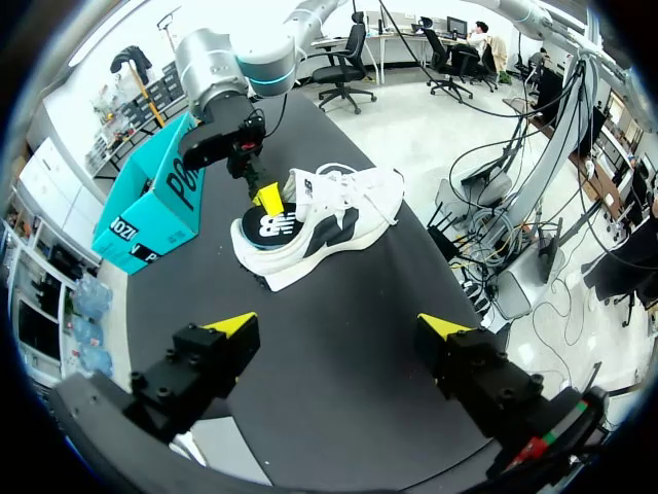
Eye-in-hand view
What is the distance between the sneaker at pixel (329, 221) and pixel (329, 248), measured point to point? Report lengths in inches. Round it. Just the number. 2
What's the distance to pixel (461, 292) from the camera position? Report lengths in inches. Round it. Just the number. 11
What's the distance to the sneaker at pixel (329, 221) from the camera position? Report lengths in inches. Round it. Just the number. 11
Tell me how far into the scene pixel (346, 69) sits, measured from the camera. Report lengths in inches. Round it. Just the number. 65
